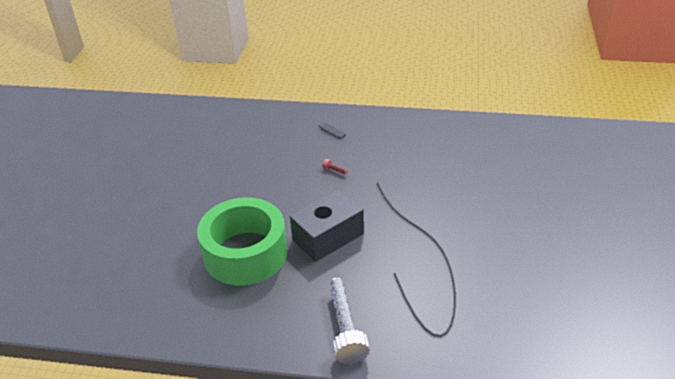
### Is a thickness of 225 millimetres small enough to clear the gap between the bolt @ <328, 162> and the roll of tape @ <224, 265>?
nope

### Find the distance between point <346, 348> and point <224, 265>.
187 millimetres

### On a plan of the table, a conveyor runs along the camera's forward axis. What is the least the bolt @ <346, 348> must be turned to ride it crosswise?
80 deg

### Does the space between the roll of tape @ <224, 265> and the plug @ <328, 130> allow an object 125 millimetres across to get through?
yep

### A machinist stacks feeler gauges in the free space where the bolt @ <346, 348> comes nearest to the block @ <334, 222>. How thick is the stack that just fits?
54 millimetres

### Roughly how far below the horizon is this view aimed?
41 deg

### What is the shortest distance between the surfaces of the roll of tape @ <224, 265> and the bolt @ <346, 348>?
76 millimetres

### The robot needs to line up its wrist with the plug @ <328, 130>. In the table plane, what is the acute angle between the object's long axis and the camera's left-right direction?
42 deg

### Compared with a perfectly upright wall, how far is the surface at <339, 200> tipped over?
90 deg

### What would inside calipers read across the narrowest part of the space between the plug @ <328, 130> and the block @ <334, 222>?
164 millimetres

